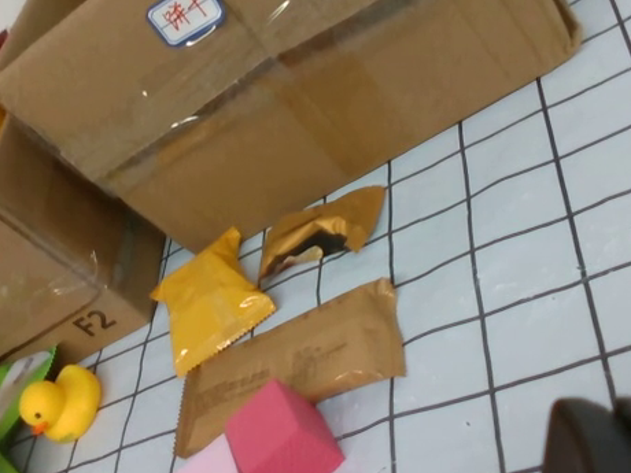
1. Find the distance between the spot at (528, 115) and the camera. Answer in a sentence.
It's 18.2 inches away.
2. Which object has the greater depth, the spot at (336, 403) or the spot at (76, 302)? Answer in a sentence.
The more distant is the spot at (76, 302).
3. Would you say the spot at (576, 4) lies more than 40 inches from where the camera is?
no
